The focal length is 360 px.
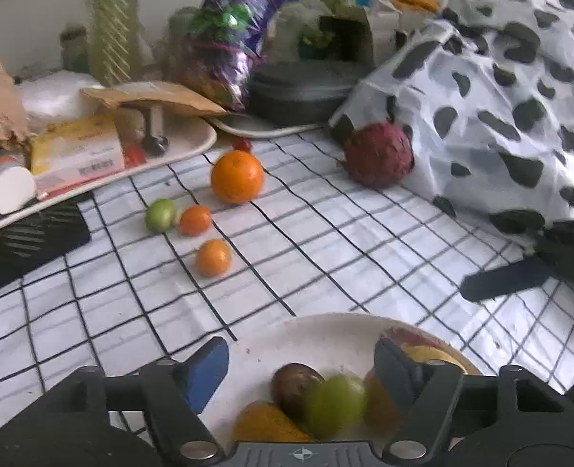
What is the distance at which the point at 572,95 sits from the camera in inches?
17.42

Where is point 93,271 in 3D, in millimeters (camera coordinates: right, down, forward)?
(-164, 29, 265)

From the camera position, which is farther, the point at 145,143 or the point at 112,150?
the point at 145,143

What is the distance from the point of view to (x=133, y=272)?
271 mm

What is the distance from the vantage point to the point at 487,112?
0.443 metres

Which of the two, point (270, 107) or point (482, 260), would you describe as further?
point (270, 107)

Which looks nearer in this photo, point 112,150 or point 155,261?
point 155,261

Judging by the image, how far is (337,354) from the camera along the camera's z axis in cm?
21.7

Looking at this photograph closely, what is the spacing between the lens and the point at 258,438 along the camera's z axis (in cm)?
14.9

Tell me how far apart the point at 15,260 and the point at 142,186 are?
15.7 centimetres

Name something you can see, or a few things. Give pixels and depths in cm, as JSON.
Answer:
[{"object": "green tomato-like fruit", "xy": [161, 215], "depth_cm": 29.9}, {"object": "orange-yellow fruit", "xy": [267, 423], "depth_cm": 15.7}, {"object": "cow-patterned bag", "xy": [519, 89], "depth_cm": 45.2}, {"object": "brown fruit", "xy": [296, 382], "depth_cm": 18.3}, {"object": "white plate", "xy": [305, 327], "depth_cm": 21.4}, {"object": "dragon fruit", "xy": [379, 154], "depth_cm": 36.1}]

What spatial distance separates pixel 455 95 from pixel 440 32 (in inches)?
4.31

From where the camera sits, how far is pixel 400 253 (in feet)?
1.046

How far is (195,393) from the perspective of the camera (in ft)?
0.335

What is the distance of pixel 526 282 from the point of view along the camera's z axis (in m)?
0.164

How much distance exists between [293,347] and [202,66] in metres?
0.398

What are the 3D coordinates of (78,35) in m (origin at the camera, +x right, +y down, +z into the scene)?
(-0.480, -0.464, 0.617)

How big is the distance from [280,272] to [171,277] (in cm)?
8.9
